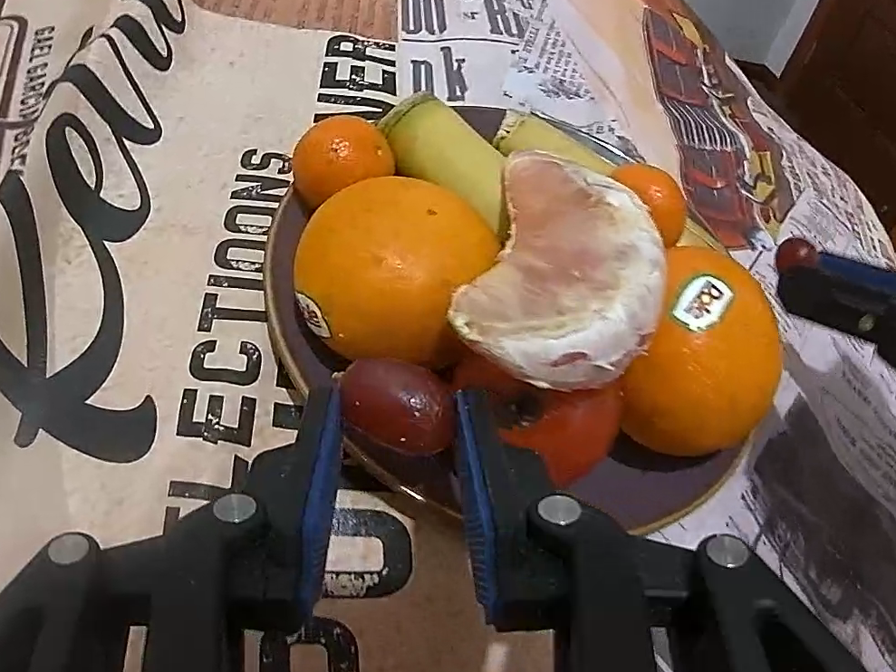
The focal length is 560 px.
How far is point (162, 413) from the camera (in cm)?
15.1
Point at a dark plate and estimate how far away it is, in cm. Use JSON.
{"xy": [674, 485], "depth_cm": 15.0}
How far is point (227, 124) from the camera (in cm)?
24.3
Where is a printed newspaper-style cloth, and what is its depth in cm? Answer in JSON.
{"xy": [85, 223], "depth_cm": 18.5}
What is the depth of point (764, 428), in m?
0.180
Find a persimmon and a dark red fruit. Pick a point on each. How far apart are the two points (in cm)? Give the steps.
Persimmon: at (565, 431), depth ≈ 12.8 cm
Dark red fruit: at (398, 417), depth ≈ 11.5 cm
Gap across the image ≈ 4.2 cm
Depth gap = 12.8 - 11.5 = 1.3 cm
Straight-line distance = √(gap across the image² + depth gap²) = √(4.2² + 1.3²) = 4.4 cm
